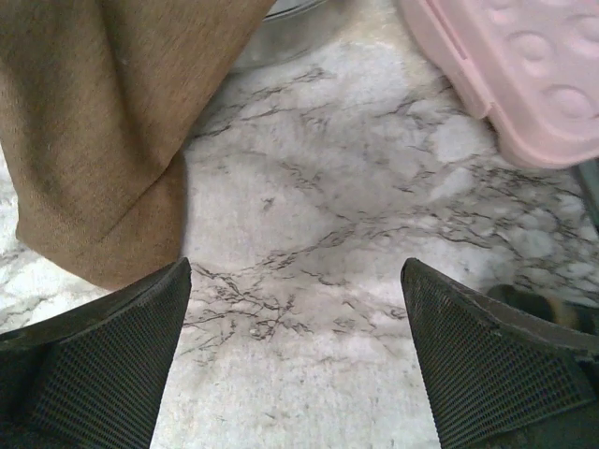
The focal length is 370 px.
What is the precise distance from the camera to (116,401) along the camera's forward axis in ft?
0.293

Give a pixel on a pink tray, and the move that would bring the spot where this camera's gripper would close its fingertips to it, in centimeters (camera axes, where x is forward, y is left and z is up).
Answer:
[524,75], offset (9.4, -15.4, 11.9)

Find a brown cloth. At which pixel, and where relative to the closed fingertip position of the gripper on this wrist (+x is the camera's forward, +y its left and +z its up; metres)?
(103, 122), offset (0.060, 0.108, 0.078)

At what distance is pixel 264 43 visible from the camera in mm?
282

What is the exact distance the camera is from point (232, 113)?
0.307m

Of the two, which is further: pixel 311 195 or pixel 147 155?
pixel 311 195

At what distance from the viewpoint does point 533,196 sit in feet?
0.918

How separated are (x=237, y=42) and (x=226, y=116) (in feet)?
0.291

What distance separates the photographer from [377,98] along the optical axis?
12.21 inches

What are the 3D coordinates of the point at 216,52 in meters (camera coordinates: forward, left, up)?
(0.225, 0.052, 0.107)

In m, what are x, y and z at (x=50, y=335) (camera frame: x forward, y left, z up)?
(0.074, 0.051, -0.022)

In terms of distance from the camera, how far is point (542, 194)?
11.04 inches

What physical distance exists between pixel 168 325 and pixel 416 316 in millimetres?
86

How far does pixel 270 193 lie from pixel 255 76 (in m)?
0.113

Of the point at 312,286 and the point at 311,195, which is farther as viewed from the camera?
the point at 311,195

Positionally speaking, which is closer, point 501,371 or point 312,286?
point 501,371

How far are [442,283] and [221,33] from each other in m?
0.195

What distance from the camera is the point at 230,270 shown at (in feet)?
0.864

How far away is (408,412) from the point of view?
23.2 cm
